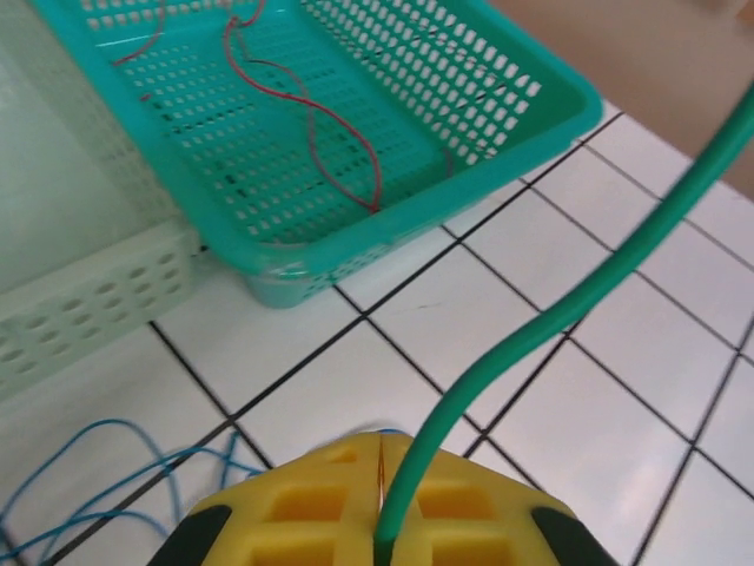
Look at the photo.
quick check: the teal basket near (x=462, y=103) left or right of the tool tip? right
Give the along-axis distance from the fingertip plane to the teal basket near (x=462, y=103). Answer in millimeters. 316
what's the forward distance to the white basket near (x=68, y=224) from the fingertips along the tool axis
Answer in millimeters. 199
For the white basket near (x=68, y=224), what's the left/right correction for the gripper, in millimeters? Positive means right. -189
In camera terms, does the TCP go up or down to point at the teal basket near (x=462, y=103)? up
